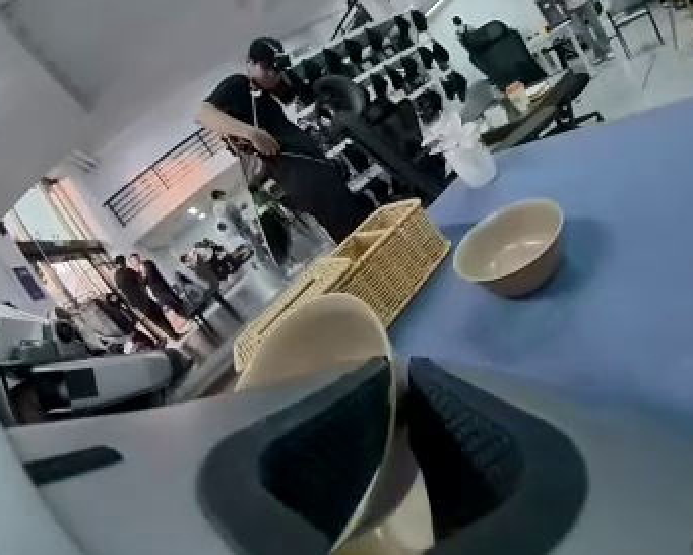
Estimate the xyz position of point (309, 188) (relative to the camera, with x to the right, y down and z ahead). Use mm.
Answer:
(-206, -476, 1618)

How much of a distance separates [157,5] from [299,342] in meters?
3.184

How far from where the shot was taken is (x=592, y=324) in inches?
7.63

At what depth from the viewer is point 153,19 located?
1.919 metres

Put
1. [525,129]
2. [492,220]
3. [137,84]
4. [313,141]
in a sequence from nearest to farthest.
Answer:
[492,220] → [525,129] → [313,141] → [137,84]

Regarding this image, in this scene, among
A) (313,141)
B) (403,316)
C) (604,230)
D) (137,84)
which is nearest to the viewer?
(604,230)

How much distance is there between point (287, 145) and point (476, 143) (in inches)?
51.14

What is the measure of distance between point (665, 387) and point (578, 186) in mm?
286

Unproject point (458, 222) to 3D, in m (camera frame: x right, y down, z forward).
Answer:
(0.185, -0.088, 0.479)

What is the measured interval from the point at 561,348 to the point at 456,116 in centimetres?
39.1

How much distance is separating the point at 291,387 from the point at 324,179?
1.615 m

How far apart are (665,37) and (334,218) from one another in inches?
168.05

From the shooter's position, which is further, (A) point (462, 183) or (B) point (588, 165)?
(A) point (462, 183)

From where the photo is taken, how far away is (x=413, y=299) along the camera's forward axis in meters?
0.406

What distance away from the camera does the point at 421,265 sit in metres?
0.412

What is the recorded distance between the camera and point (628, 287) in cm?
18.3

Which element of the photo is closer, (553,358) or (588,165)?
(553,358)

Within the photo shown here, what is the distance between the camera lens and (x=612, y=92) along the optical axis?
1.803 metres

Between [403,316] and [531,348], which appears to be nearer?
[531,348]

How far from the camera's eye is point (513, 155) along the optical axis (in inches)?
20.32

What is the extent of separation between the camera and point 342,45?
238.5 centimetres

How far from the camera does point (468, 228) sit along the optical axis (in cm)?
44.0

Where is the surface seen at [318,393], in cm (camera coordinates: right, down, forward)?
(-0.9, 3.6, 9.6)
